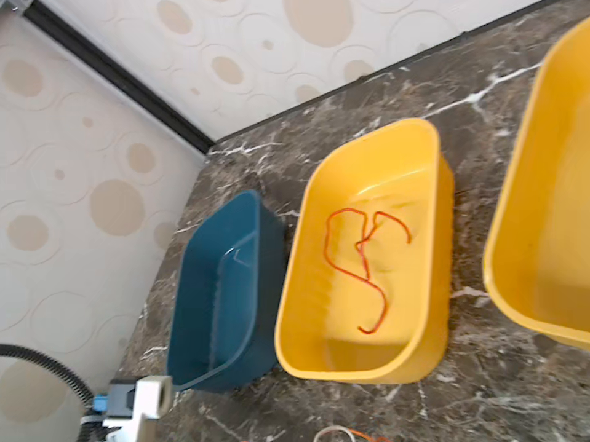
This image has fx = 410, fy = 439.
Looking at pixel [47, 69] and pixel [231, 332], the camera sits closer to pixel [231, 332].
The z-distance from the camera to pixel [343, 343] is 411 mm.
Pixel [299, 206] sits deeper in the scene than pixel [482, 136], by 167 mm.
